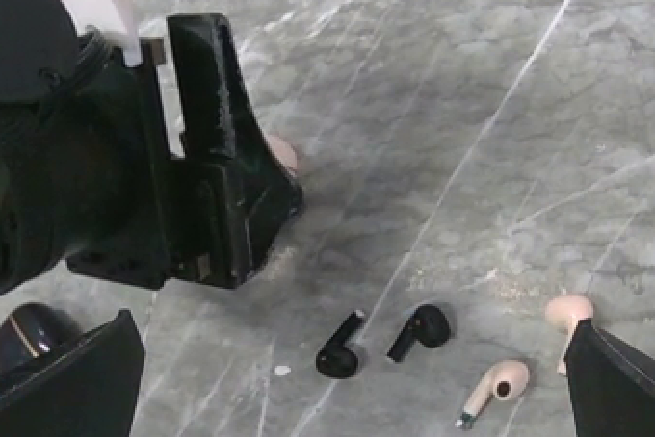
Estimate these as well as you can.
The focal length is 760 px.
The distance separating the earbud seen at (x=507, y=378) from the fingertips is 16.1 cm.
